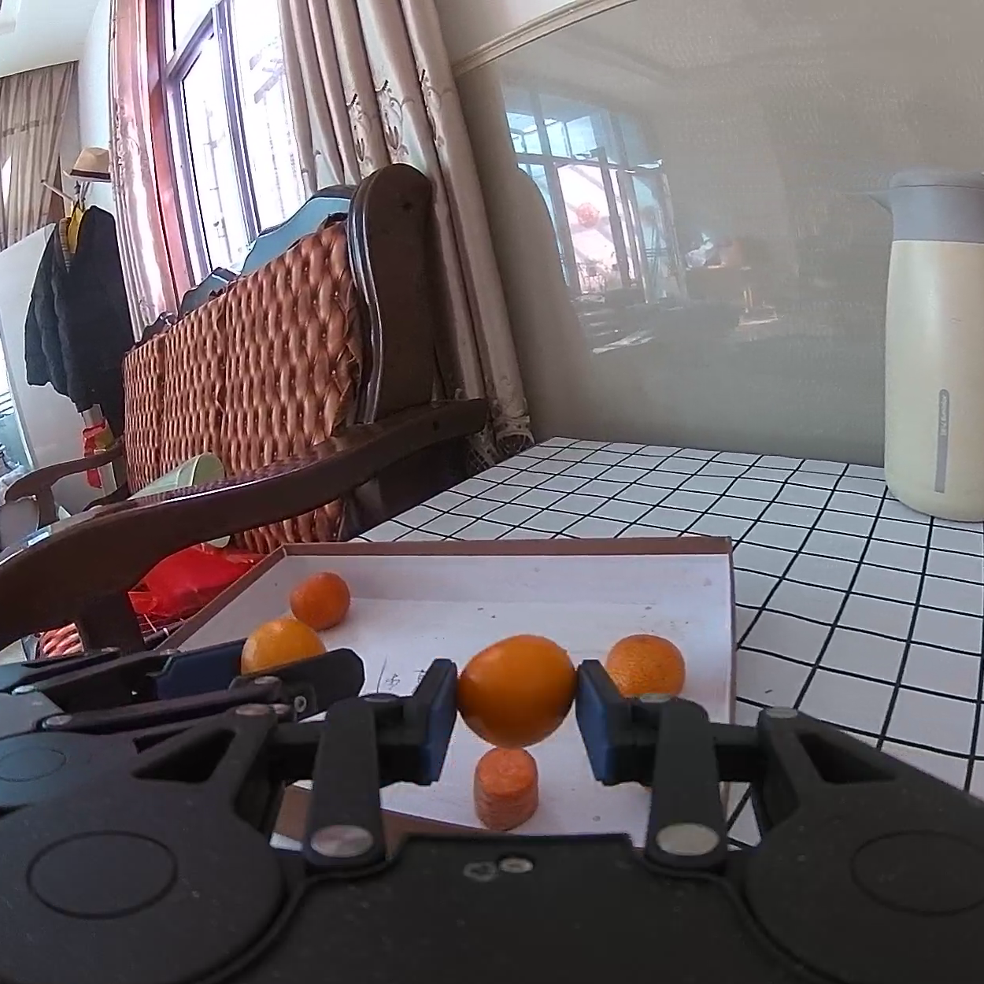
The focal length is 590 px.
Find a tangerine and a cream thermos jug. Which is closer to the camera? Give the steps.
Tangerine: pixel (516, 690), depth ≈ 12.7 cm
Cream thermos jug: pixel (957, 339), depth ≈ 31.7 cm
Compare the depths: 12.7 < 31.7
Closer to the camera: tangerine
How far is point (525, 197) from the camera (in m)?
0.66
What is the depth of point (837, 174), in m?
0.42
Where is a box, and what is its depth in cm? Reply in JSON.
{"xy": [423, 602], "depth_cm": 40.6}
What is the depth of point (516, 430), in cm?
79.2
